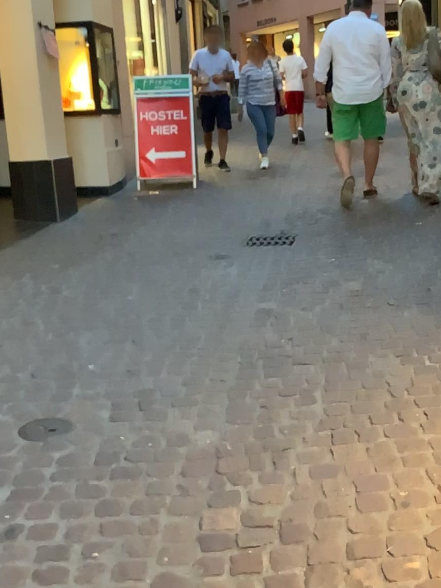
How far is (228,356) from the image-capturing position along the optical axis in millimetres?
3781

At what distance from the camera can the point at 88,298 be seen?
4.81 meters

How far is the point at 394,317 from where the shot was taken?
13.3ft

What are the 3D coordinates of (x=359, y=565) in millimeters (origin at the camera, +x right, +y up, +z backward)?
(358, -696, -2150)

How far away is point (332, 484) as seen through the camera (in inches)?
101

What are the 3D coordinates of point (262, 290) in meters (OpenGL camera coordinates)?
(0.24, 0.02, -4.75)

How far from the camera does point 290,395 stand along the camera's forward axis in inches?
130

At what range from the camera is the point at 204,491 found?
2620 millimetres

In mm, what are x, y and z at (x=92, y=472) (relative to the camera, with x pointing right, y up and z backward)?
(-421, -587, -2784)

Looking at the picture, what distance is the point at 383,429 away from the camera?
114 inches

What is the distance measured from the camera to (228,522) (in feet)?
7.97

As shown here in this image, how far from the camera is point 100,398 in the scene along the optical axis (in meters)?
3.39
